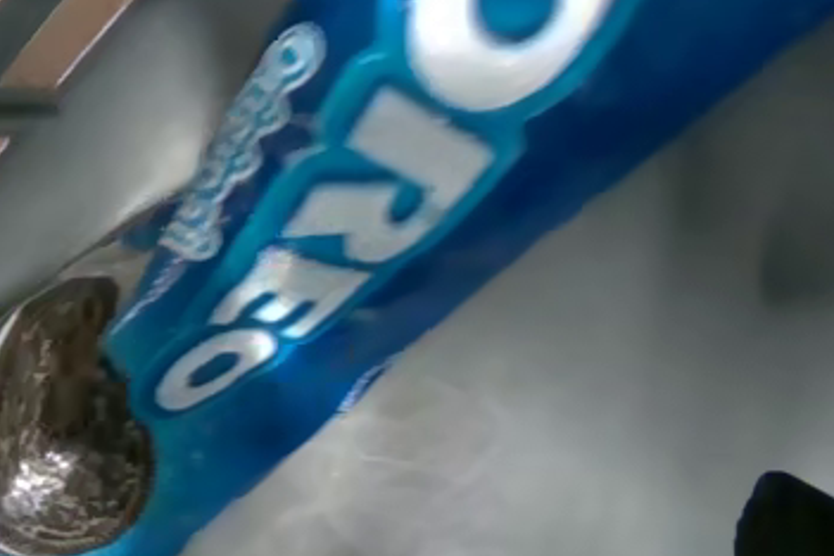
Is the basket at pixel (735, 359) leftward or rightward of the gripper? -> right
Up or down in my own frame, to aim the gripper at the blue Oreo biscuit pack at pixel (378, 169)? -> up
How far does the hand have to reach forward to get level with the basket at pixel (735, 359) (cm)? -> 3.3 centimeters
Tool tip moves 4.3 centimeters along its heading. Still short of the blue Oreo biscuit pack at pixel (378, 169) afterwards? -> no
